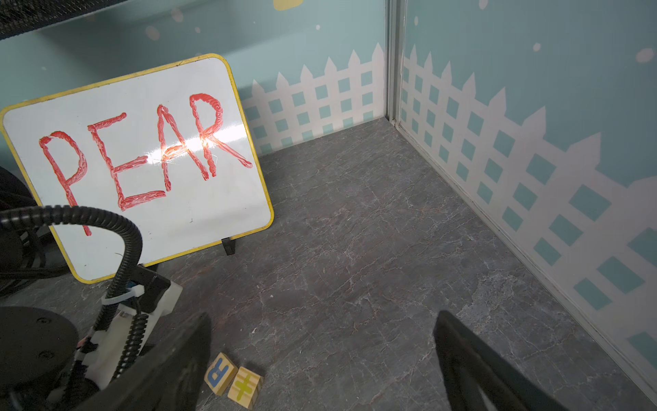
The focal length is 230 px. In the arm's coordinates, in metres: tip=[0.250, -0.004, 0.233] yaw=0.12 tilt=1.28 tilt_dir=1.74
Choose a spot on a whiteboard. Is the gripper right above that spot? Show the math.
Whiteboard: pixel (188, 187)
Where the gripper would land: (363, 409)
Error right in the picture ≈ -0.258 m
Error up in the picture ≈ 0.263 m
Picture right, in the arm's axes = (cos(yaw), sin(yaw)) = (cos(0.12), sin(0.12)) = (0.993, 0.120)
Picture up, in the arm's axes = (-sin(yaw), cos(yaw)) = (-0.120, 0.993)
Move = error right · picture right + error up · picture up = -0.258 · (0.993, 0.120) + 0.263 · (-0.120, 0.993) = (-0.288, 0.230) m
New position = tip + move = (0.250, -0.004) + (-0.288, 0.230) = (-0.038, 0.226) m
Length of the move = √((-0.288)² + 0.230²) = 0.369 m
Lined up (within 0.02 m)? 0.369 ≥ 0.02, so no
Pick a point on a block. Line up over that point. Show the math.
Block: pixel (222, 370)
Where the gripper would land: (363, 409)
Error right in the picture ≈ -0.170 m
Error up in the picture ≈ 0.036 m
Picture right, in the arm's axes = (cos(yaw), sin(yaw)) = (cos(0.12), sin(0.12)) = (0.993, 0.120)
Picture up, in the arm's axes = (-sin(yaw), cos(yaw)) = (-0.120, 0.993)
Move = error right · picture right + error up · picture up = -0.170 · (0.993, 0.120) + 0.036 · (-0.120, 0.993) = (-0.173, 0.015) m
New position = tip + move = (0.250, -0.004) + (-0.173, 0.015) = (0.077, 0.011) m
Length of the move = √((-0.173)² + 0.015²) = 0.174 m
Lined up before moving (within 0.02 m)? 0.174 ≥ 0.02, so no
